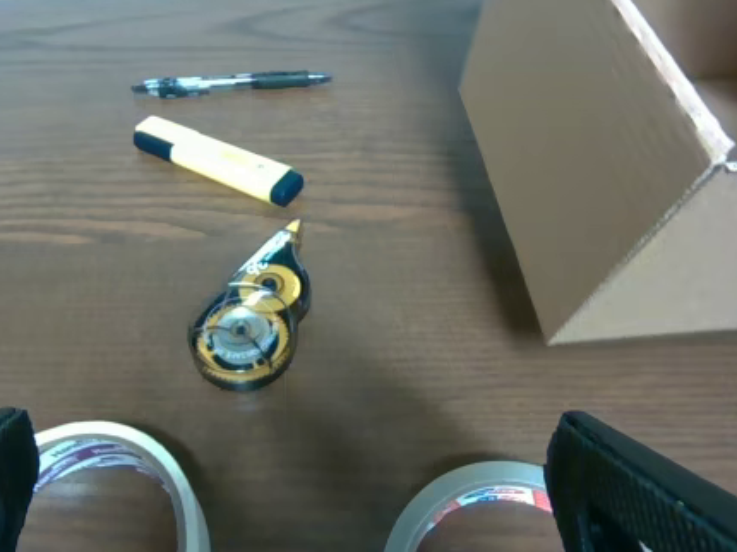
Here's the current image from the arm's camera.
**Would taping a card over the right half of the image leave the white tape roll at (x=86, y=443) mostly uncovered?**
Yes

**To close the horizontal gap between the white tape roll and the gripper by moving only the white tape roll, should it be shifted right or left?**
Right

